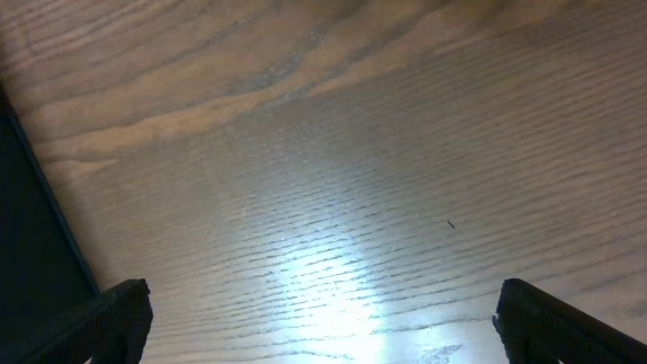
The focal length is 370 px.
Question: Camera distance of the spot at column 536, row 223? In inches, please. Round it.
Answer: Somewhere near 8 in.

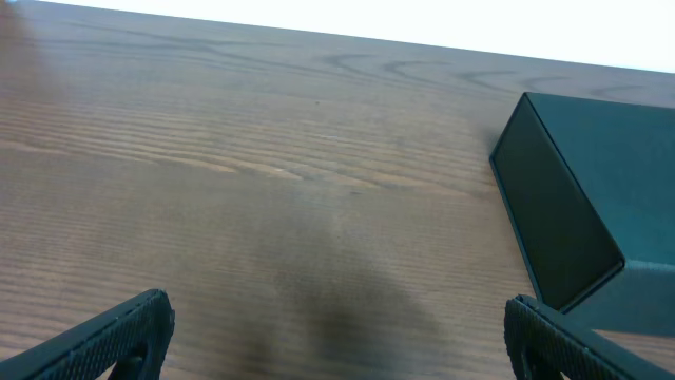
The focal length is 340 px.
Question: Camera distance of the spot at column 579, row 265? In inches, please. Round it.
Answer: Somewhere near 8 in.

